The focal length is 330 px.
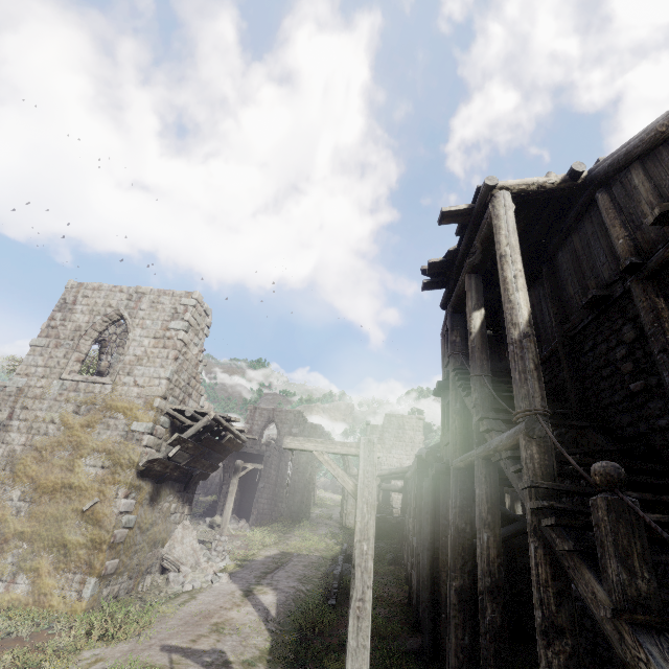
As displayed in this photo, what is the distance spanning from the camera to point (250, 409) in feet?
122

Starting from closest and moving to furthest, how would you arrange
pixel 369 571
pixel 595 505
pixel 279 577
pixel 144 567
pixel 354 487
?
pixel 595 505 < pixel 369 571 < pixel 354 487 < pixel 144 567 < pixel 279 577

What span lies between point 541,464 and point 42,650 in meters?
11.5

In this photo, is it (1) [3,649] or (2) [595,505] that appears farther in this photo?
(1) [3,649]

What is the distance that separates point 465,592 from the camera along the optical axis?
776cm

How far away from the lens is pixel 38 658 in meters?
7.17

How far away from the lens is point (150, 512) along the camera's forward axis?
12.5m

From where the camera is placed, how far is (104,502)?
10.9m

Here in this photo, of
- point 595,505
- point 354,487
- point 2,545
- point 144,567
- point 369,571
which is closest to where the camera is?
point 595,505

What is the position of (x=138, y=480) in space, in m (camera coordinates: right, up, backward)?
(-6.80, -5.06, -11.61)

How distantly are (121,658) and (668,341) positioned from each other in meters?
11.9

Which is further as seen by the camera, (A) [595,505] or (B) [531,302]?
(B) [531,302]

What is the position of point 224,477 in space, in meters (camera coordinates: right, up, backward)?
(-9.60, -12.42, -29.11)

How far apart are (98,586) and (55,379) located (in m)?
7.43

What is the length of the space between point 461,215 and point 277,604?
13.7 metres

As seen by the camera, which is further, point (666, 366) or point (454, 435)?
point (454, 435)

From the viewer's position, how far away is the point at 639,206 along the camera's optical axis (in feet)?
20.0

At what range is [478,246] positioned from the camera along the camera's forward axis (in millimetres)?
8336

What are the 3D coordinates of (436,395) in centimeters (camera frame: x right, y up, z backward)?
(379, -227, -1244)

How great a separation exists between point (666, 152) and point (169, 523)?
734 inches

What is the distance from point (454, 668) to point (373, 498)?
5.73m

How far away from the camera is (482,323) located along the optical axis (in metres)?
8.39

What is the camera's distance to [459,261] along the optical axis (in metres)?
9.70
